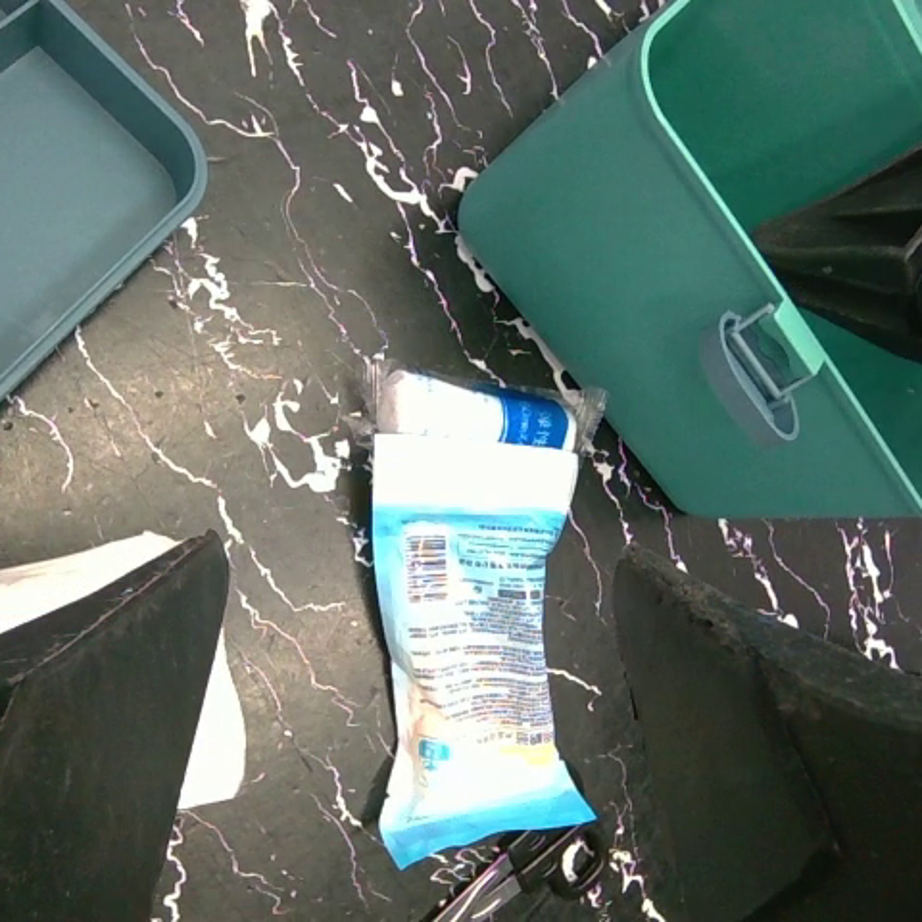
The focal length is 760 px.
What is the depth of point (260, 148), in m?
0.297
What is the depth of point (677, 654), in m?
0.110
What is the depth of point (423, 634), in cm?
29.2
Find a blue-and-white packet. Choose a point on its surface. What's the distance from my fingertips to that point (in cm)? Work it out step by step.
Where the fingertips would meet: pixel (415, 562), depth ≈ 14.9 cm
Blue-and-white packet: pixel (467, 654), depth ≈ 29.8 cm
Forward = object depth - fingertip depth = 29.8 - 14.9 = 14.9 cm
Right of the fingertips ≈ 1.9 cm
Down from the fingertips ≈ 5.5 cm
Total distance = sqrt(forward^2 + right^2 + down^2) = sqrt(14.9^2 + 1.9^2 + 5.5^2) = 16.0 cm
